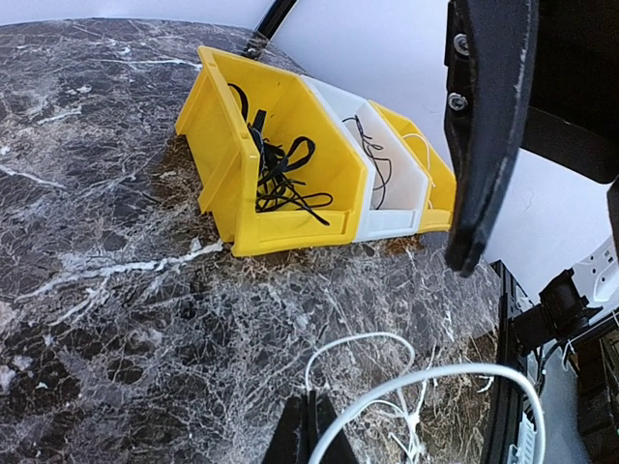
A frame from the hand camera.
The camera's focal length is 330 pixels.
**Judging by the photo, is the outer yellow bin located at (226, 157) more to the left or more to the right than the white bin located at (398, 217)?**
Left

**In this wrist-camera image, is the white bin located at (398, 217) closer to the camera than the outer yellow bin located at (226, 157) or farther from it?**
Farther

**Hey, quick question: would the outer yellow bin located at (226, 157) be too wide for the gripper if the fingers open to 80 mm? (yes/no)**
Yes

